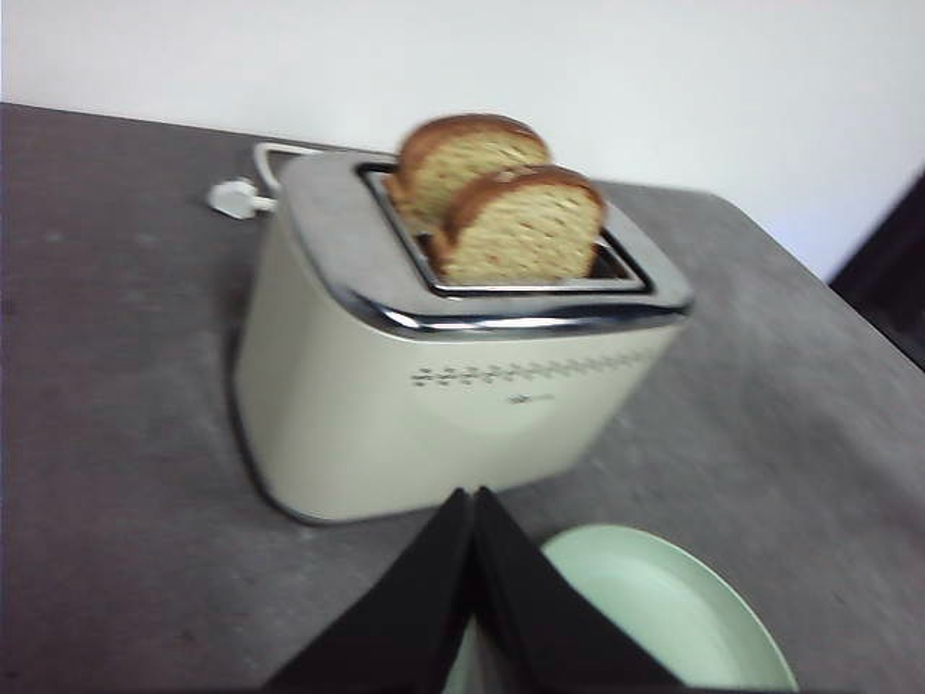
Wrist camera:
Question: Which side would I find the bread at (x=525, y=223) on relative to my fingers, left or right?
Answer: right

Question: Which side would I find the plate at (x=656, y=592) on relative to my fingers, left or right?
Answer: right

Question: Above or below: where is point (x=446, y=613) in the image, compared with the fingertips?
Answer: below

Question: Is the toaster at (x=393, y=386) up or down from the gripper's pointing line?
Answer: down

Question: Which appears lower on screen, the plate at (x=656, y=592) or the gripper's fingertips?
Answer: the plate at (x=656, y=592)

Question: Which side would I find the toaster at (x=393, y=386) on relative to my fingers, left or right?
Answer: left

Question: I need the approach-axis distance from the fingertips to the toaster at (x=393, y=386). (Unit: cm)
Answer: 18.6

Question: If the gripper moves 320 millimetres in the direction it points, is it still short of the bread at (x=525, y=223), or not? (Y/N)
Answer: N

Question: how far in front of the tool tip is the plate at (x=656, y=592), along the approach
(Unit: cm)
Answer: 26.9

